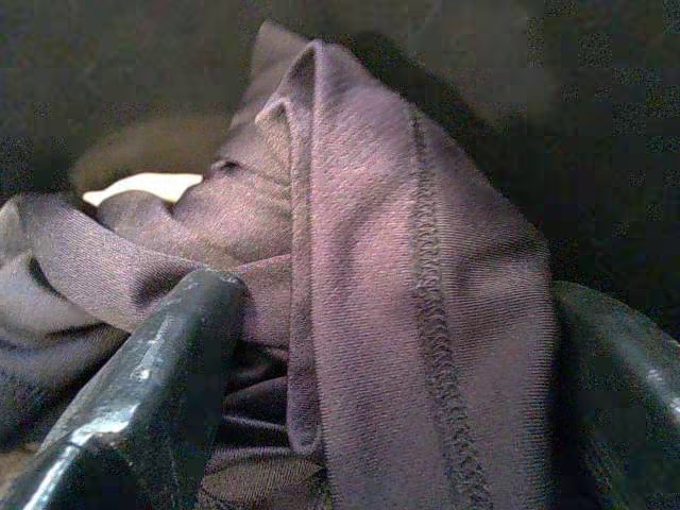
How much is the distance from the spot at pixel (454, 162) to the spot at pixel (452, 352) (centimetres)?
3.8 centimeters.
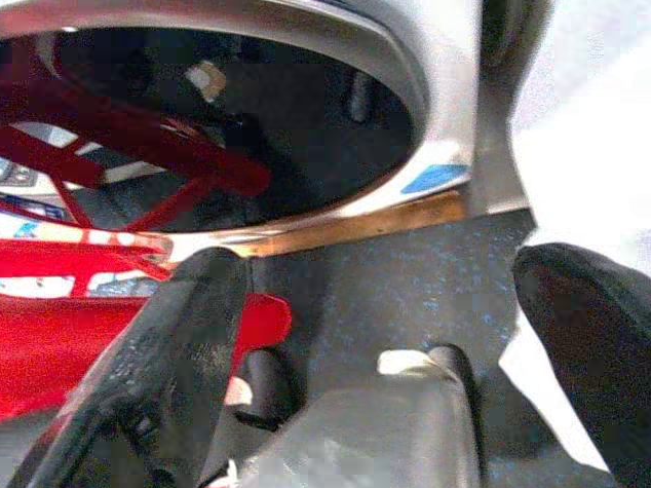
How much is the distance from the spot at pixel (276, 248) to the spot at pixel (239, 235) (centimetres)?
6.6 centimeters.
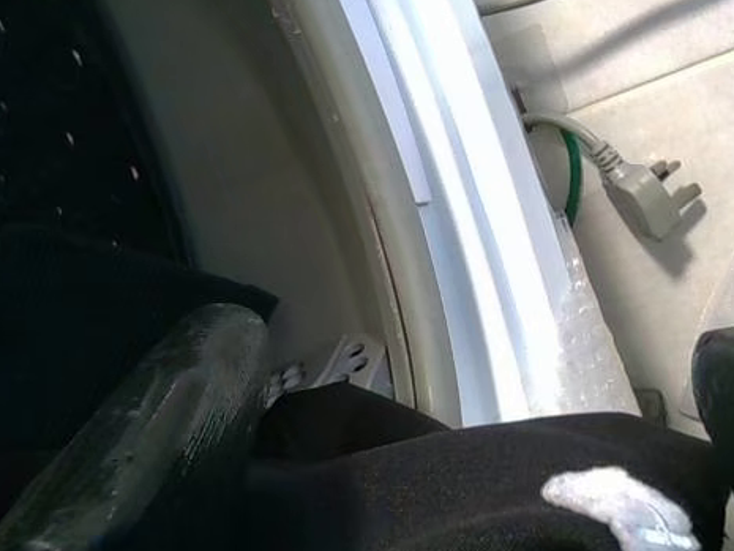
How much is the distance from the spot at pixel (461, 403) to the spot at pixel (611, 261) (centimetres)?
26.2 centimeters.
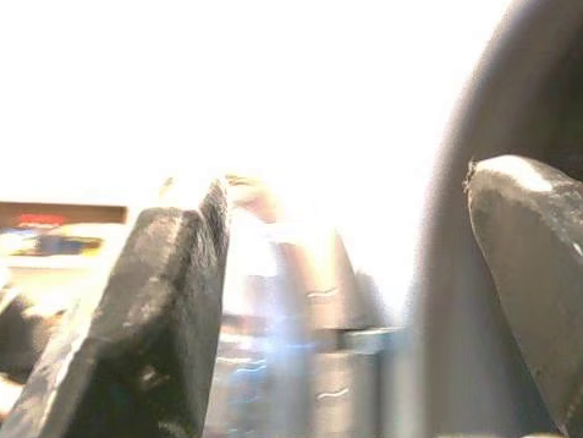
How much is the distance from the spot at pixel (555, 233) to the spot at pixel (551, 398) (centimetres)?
2.7 centimeters.
